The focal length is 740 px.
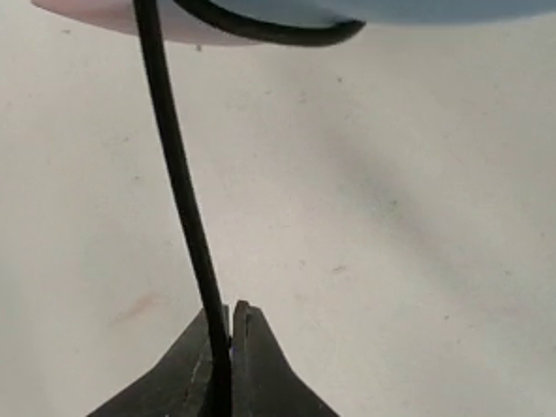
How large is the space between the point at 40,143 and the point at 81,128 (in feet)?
0.099

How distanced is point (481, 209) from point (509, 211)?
13 mm

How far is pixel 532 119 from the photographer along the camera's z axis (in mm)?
377

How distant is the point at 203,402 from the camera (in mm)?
93

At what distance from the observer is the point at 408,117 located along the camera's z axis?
40.1 centimetres

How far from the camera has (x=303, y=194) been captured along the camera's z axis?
0.392 meters

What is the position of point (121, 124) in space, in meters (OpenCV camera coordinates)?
(-0.099, -0.052, 0.464)

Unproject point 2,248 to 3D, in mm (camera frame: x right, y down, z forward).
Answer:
(-164, 24, 433)

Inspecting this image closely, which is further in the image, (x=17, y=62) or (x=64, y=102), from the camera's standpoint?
(x=17, y=62)

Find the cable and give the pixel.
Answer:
(169, 102)

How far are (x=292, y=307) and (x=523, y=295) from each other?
0.348 feet

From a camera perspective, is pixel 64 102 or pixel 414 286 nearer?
pixel 414 286

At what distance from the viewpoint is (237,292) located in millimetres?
370

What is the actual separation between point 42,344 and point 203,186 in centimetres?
12.2

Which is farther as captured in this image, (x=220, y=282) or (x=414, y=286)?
(x=220, y=282)

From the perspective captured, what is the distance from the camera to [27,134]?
48.6 cm

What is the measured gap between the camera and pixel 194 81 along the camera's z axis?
467 mm

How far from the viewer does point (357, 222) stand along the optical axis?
37.2 centimetres
